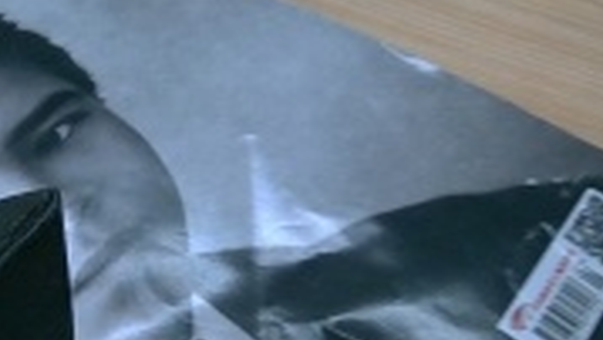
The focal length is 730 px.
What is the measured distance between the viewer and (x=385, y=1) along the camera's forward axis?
0.916 ft

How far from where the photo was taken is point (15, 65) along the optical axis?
0.200 m

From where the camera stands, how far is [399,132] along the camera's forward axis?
6.69 inches

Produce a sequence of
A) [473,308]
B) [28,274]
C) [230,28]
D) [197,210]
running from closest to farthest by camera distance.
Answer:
[28,274], [473,308], [197,210], [230,28]

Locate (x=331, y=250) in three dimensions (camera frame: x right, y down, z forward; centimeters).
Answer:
(0.6, 1.7, 15.5)

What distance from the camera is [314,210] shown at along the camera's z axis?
0.161 m

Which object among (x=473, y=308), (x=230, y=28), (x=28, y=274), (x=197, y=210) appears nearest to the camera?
(x=28, y=274)

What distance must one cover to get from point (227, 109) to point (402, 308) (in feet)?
0.225

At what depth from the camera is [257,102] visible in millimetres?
182

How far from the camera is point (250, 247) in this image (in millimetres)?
158

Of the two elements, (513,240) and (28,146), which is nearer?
(513,240)

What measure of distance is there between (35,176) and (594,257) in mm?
128

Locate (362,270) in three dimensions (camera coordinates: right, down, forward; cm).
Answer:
(1.3, 2.1, 15.1)

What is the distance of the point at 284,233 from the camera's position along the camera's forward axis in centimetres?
15.9

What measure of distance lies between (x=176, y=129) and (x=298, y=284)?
0.177 feet

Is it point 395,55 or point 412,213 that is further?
point 395,55

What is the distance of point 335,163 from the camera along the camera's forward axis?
0.168m

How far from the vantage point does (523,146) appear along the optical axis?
16.2cm

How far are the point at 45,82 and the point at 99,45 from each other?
18mm

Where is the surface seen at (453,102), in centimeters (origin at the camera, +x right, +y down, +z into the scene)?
(3.6, -1.6, 17.2)

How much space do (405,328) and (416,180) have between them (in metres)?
0.035

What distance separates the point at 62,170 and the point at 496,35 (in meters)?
0.160
